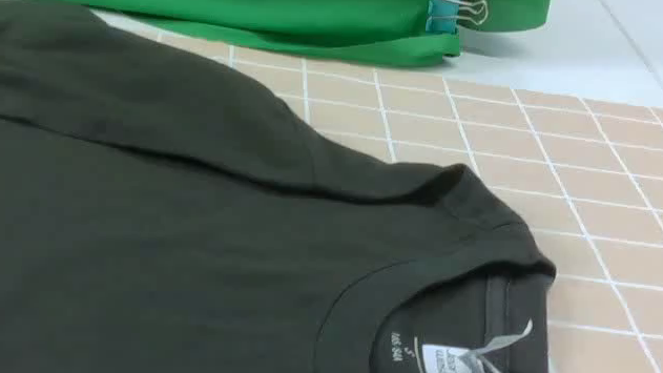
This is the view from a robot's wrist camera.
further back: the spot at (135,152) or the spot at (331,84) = the spot at (331,84)
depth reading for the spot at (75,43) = 505 mm
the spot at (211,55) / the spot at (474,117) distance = 153 mm
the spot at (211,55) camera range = 547 mm
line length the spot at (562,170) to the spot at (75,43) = 260 mm
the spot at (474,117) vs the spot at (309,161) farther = the spot at (474,117)
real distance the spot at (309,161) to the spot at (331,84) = 95 mm
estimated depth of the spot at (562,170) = 474 mm
